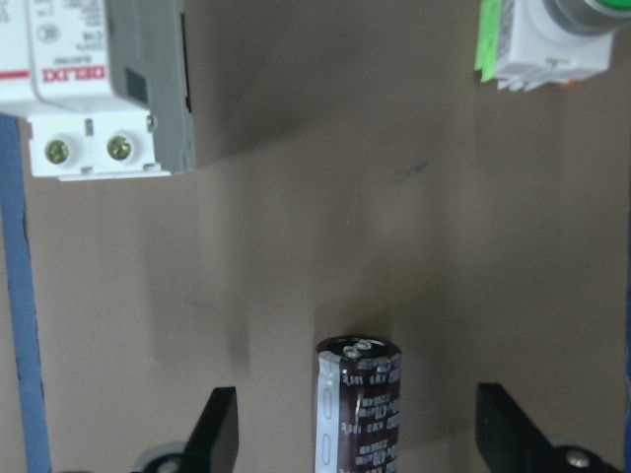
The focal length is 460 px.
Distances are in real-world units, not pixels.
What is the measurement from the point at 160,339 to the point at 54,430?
57mm

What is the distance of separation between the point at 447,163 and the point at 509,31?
0.049 metres

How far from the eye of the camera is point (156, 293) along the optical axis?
0.175m

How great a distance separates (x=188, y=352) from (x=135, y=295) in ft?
0.099

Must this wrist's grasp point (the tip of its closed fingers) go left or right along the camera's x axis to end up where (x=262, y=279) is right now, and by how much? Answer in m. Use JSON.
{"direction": "left", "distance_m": 0.034}

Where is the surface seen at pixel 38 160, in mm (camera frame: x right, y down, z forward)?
(-79, -21, 128)

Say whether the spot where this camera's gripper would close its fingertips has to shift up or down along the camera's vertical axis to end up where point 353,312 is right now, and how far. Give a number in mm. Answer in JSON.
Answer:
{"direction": "up", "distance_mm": 29}

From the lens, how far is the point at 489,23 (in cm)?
15.3

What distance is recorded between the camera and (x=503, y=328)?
0.176 m

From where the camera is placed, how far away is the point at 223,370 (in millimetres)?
178

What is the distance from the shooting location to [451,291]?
0.574 feet

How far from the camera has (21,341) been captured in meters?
0.177

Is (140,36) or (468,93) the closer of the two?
(140,36)

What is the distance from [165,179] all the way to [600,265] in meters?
0.169

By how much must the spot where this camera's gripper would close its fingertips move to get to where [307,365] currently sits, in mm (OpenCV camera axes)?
(-17, -8, 17)

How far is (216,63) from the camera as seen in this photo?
0.167 m

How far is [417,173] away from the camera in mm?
171

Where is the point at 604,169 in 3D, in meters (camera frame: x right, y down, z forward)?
(0.107, -0.025, 0.171)

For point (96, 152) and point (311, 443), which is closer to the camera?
point (96, 152)

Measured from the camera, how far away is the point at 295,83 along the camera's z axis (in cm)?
16.7

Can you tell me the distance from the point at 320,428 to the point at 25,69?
0.441ft

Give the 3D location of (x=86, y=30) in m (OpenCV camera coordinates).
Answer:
(-0.053, -0.047, 0.103)

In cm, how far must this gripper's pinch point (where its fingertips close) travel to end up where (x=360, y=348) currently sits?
1.9

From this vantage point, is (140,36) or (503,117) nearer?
(140,36)

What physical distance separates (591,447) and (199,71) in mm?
211

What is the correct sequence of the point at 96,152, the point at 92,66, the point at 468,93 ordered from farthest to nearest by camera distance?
the point at 468,93, the point at 96,152, the point at 92,66

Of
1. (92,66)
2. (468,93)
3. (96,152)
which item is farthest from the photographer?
(468,93)
